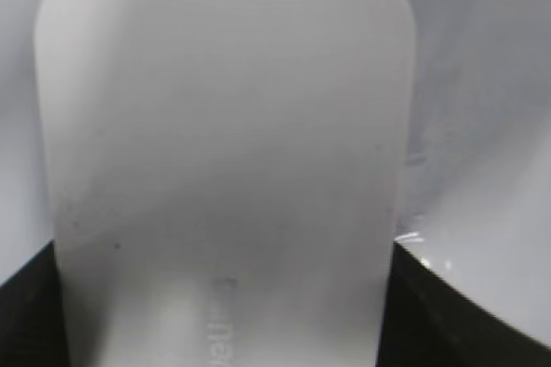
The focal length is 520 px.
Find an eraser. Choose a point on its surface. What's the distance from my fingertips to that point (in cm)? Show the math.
Where the fingertips would meet: at (220, 259), depth ≈ 12.1 cm
Eraser: at (225, 159), depth ≈ 8.9 cm
Forward = object depth − fingertip depth = 8.9 − 12.1 = -3.2 cm
Right of the fingertips ≈ 0.1 cm
Down from the fingertips ≈ -2.4 cm
Distance = √(forward² + right² + down²) = √((-3.2)² + 0.1² + (-2.4)²) = 4.0 cm
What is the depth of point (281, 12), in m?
0.082
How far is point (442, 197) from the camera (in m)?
0.148
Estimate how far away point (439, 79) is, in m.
0.136
